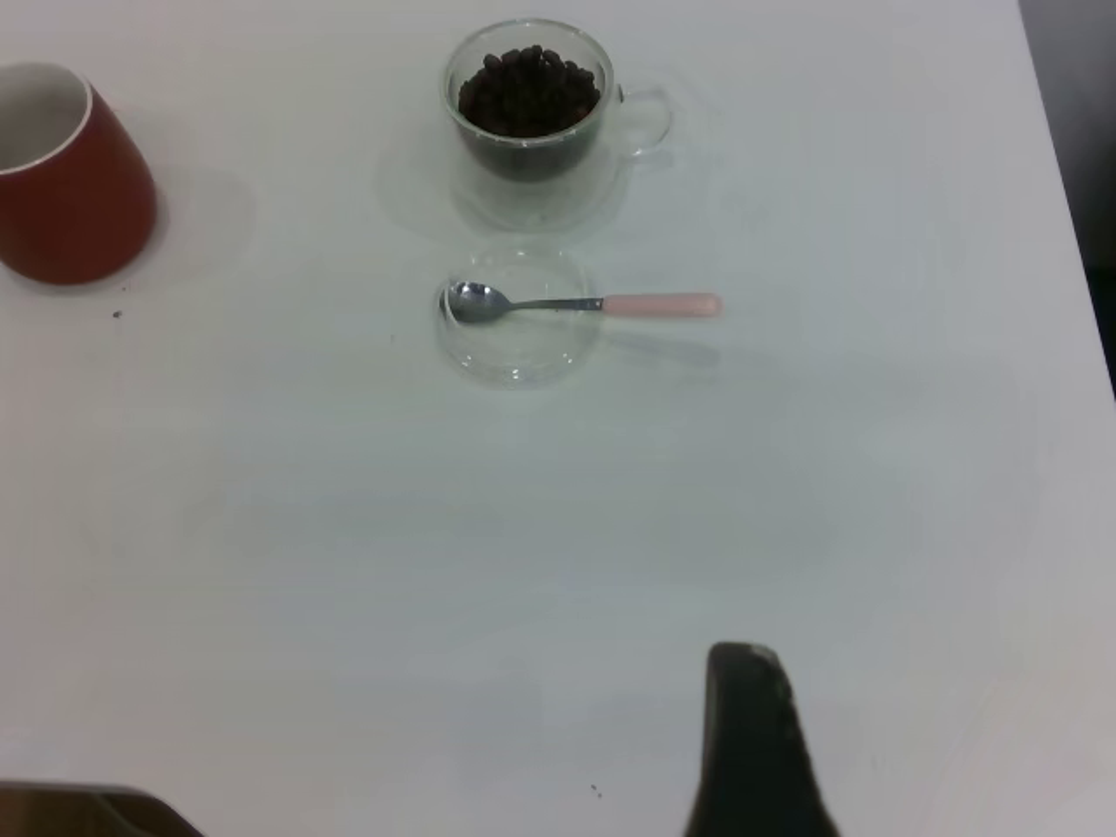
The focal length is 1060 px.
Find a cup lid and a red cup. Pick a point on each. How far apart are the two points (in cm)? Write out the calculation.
Cup lid: at (515, 358), depth ~ 54.2 cm
Red cup: at (61, 183), depth ~ 50.5 cm
Difference in the image plane ~ 22.6 cm
Depth difference = 54.2 - 50.5 = 3.7 cm
Straight-line distance = sqrt(difference in the image plane**2 + depth difference**2) = sqrt(22.6**2 + 3.7**2) = 22.9 cm
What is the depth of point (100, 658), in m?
0.472
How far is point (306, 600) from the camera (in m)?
0.482
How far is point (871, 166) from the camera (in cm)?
59.9
